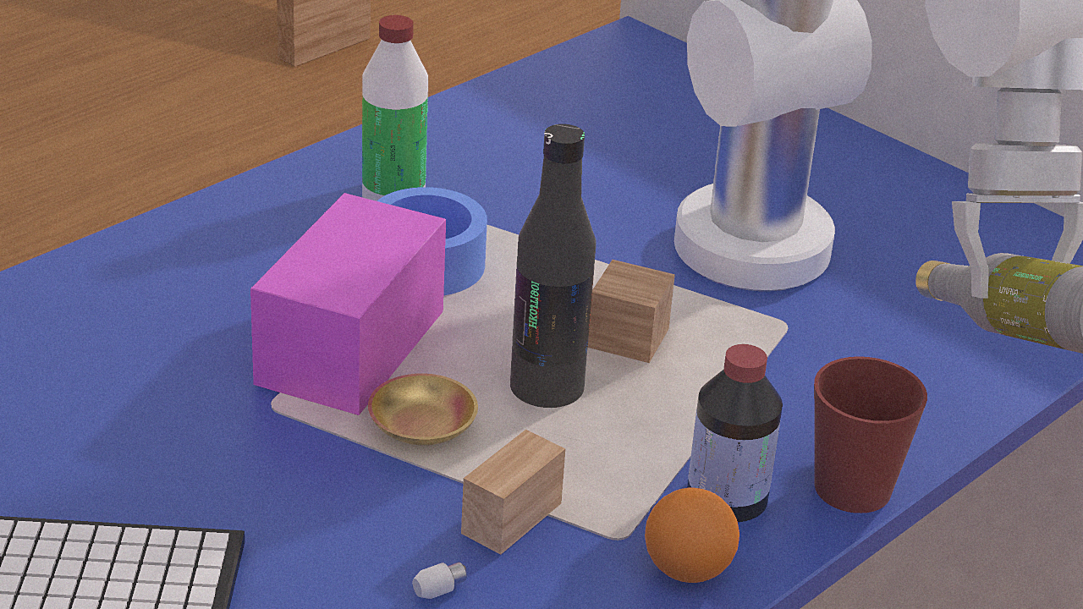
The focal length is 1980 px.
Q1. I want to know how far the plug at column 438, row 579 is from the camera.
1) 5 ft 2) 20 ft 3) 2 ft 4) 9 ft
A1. 1

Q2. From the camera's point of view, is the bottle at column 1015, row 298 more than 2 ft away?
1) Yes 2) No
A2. 1

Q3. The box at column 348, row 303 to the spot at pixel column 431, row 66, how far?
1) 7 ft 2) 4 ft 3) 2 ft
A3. 1

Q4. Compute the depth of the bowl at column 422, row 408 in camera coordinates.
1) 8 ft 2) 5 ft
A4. 2

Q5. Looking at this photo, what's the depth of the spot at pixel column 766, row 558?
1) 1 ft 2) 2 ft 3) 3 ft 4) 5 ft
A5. 4

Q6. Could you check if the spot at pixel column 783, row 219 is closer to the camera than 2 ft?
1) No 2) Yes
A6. 1

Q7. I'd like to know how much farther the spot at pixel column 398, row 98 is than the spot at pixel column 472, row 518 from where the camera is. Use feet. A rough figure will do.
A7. 1 ft

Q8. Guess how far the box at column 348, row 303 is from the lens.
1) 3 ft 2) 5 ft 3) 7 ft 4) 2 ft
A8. 2

